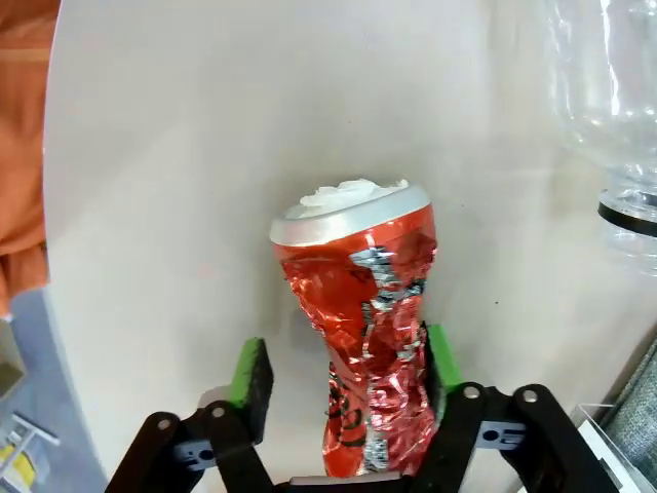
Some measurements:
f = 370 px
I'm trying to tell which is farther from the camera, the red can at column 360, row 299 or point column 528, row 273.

Point column 528, row 273

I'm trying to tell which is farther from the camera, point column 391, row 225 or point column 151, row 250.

Point column 151, row 250

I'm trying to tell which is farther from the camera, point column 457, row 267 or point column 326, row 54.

Point column 457, row 267

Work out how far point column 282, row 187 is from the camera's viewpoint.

13.8 cm

